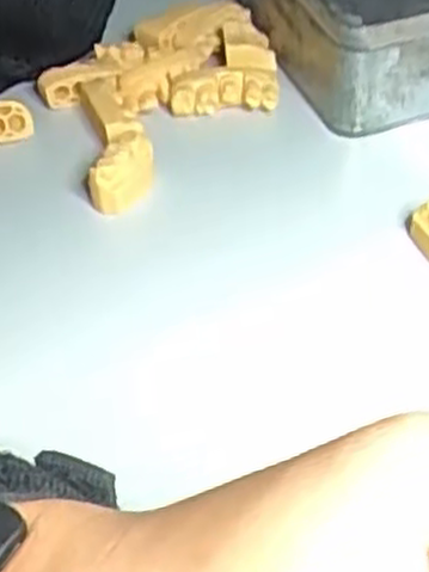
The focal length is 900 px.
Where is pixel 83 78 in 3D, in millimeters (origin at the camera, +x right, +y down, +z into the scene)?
(-57, -90, 412)

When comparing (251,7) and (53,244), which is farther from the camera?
(251,7)

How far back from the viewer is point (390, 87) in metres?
0.389

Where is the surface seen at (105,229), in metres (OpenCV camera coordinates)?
(-0.046, -0.023, 0.392)

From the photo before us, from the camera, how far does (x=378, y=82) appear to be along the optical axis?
1.263 ft

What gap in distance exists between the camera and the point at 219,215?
40.4cm

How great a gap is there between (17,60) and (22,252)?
8.6 centimetres

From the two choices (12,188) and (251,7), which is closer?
(12,188)

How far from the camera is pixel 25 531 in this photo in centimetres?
16.6

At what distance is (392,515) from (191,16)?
349mm

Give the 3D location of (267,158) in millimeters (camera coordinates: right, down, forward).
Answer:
(23, -55, 407)

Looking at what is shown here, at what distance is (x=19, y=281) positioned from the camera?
41.0 cm

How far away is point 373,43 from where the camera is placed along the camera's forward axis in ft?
1.217

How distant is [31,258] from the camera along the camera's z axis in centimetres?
40.3

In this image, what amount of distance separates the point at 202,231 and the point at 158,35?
0.097 meters

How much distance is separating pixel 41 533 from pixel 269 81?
0.284m

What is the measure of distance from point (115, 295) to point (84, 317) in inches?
0.78

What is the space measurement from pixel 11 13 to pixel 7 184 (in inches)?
3.02

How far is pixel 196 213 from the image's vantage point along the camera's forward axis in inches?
15.94

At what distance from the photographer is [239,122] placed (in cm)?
41.6
